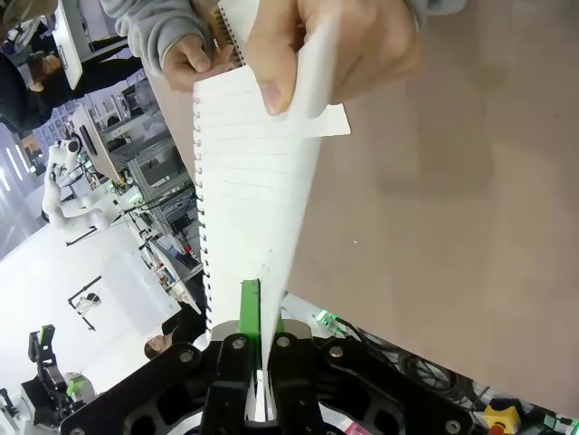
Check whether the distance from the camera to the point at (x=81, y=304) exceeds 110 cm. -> yep
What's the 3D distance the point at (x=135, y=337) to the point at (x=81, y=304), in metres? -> 0.561 m
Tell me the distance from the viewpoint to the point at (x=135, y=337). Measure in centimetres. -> 259.1 cm
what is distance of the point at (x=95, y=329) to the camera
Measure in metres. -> 2.445 m
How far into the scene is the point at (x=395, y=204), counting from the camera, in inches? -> 13.7 in
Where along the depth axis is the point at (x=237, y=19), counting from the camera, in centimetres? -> 35.1 cm
